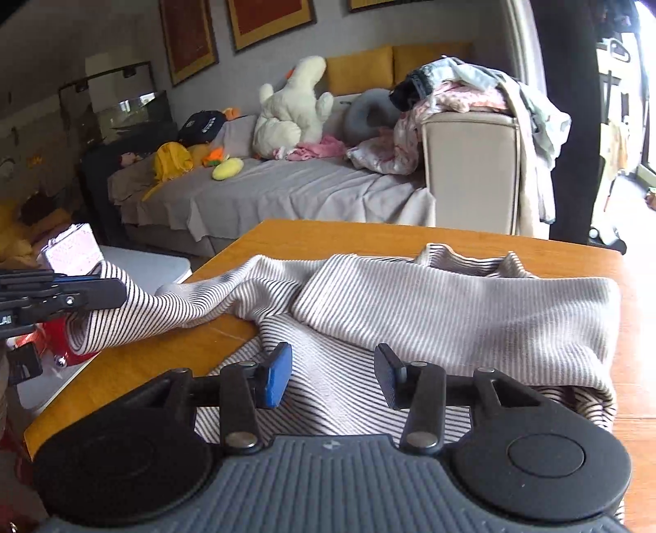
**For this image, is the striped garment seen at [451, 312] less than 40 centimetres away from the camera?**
yes

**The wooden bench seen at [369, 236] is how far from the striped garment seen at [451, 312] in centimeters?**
21.5 centimetres

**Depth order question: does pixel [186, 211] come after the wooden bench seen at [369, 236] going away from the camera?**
yes

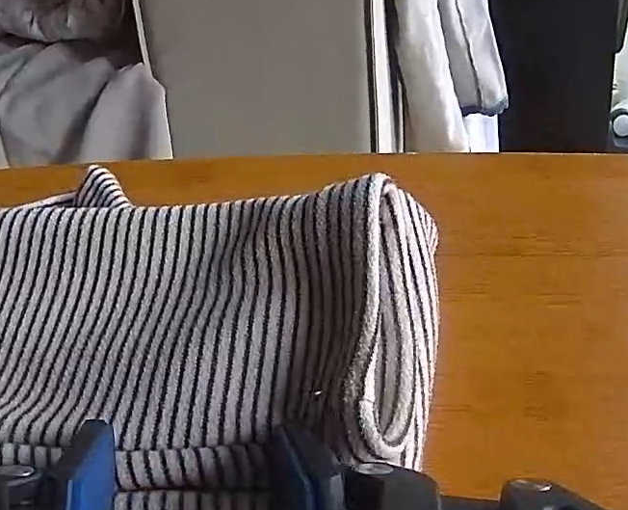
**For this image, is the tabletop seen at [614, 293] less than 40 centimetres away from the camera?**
yes

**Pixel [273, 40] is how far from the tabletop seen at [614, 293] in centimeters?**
50.7 centimetres

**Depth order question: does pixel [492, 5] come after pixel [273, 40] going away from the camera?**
yes

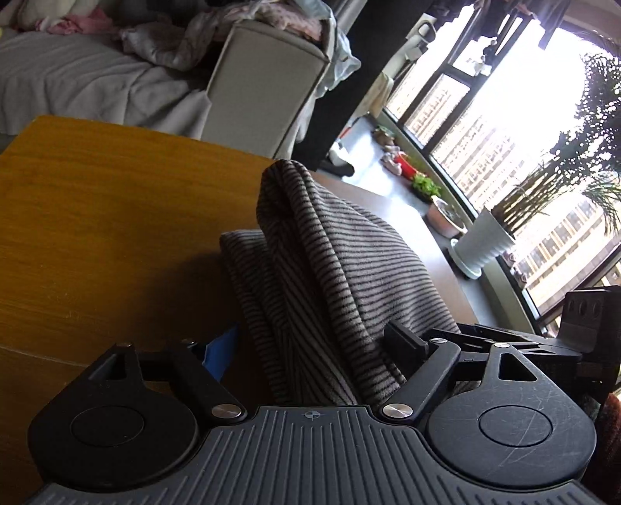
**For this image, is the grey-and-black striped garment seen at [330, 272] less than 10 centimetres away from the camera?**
no

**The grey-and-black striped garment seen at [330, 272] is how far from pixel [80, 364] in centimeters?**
15.0 centimetres

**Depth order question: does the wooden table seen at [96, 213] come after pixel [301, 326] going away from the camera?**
yes

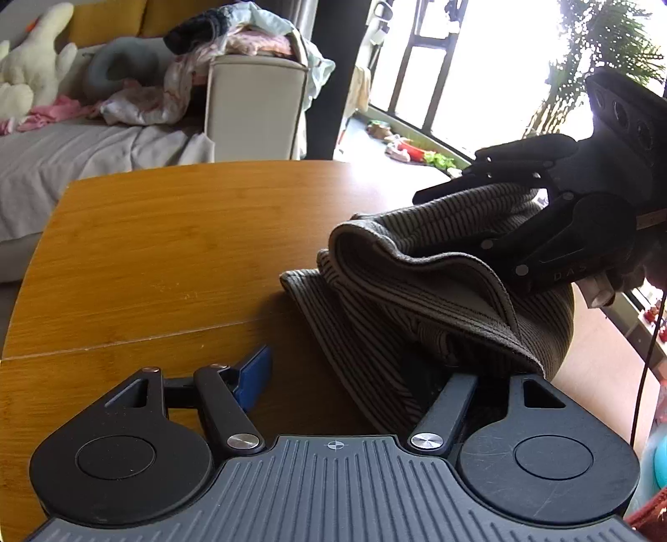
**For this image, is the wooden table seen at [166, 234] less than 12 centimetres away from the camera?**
no

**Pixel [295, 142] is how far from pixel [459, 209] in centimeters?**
71.5 centimetres

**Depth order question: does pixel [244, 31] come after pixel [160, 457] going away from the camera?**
yes

